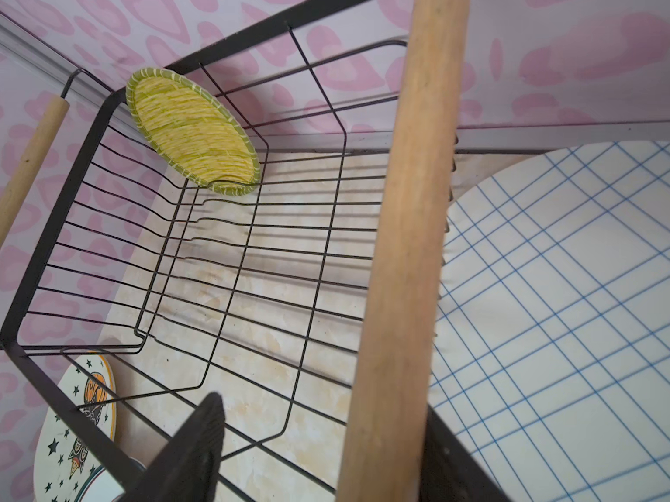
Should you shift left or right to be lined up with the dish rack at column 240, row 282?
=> left
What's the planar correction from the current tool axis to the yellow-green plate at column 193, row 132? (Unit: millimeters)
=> 141 to the left and 37 up
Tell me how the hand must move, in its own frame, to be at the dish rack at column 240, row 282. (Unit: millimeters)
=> 85 to the left, 125 down and 252 forward
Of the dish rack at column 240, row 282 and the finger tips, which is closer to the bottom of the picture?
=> the finger tips
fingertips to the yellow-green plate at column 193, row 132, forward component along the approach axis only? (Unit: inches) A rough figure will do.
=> 13
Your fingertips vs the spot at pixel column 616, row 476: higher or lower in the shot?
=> higher
